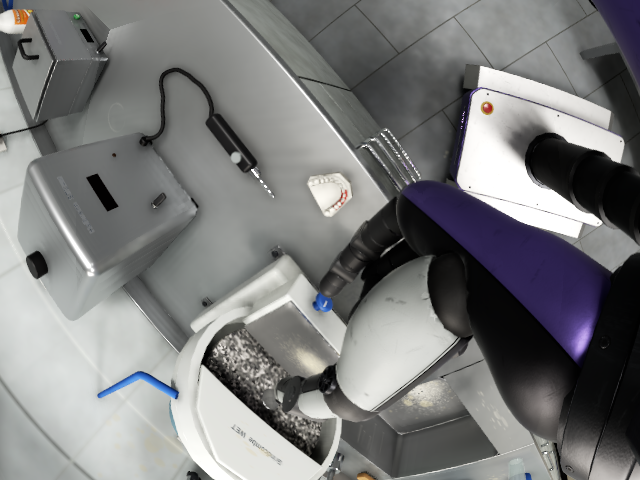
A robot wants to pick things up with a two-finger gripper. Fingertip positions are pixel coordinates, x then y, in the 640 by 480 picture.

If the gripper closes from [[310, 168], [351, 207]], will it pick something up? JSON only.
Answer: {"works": true}

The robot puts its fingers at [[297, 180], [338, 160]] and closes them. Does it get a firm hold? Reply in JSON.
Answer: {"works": false, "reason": "slips"}

